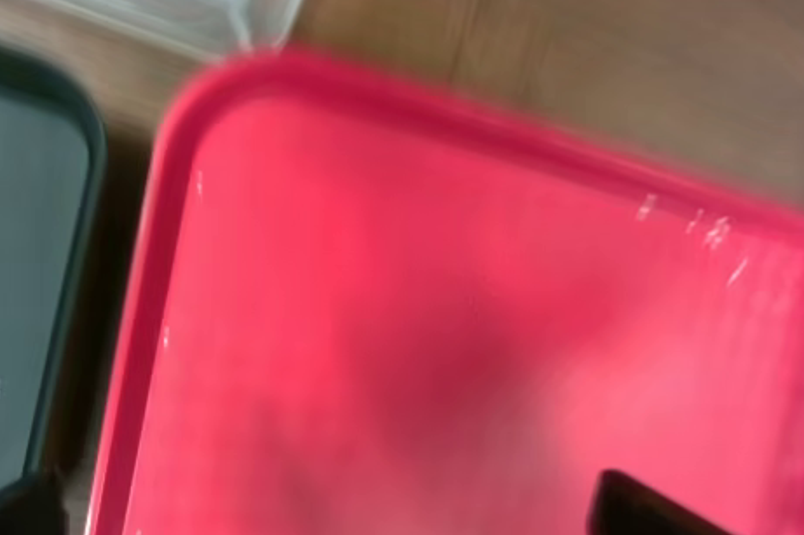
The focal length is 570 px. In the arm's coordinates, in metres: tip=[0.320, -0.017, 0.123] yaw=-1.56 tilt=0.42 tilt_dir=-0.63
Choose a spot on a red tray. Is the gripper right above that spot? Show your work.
Red tray: pixel (461, 314)
Where the gripper would land: (241, 344)
Offset right in the image ≈ 0.096 m
Offset up in the image ≈ 0.009 m
Image right, in the arm's axes = (cos(yaw), sin(yaw)) = (cos(-1.56), sin(-1.56)) = (0.011, -1.000)
Image up, in the arm's axes = (-sin(yaw), cos(yaw)) = (1.000, 0.011)
Move = offset right * image right + offset up * image up = 0.096 * (0.011, -1.000) + 0.009 * (1.000, 0.011) = (0.010, -0.096) m
New position = tip + move = (0.320, -0.017) + (0.010, -0.096) = (0.330, -0.113) m
Length of the move = sqrt(0.010^2 + (-0.096)^2) = 0.097 m
Lined up (within 0.02 m)? 0.097 >= 0.02, so no
